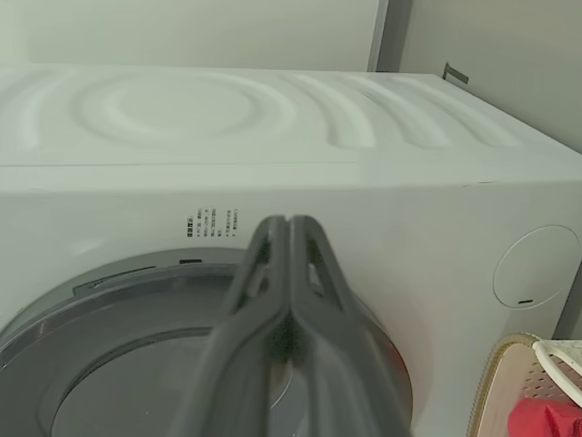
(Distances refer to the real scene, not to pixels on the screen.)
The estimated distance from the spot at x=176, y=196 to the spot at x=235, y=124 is 10.8 cm.
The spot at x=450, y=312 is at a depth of 44.0 cm.
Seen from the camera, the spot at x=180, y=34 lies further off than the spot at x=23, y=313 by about 41.3 cm.
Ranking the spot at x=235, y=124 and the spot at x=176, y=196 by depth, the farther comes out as the spot at x=235, y=124.
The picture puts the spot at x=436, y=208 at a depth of 37.8 cm.
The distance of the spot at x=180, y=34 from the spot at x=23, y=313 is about 52.8 cm.
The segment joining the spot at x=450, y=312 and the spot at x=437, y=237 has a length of 8.1 cm.
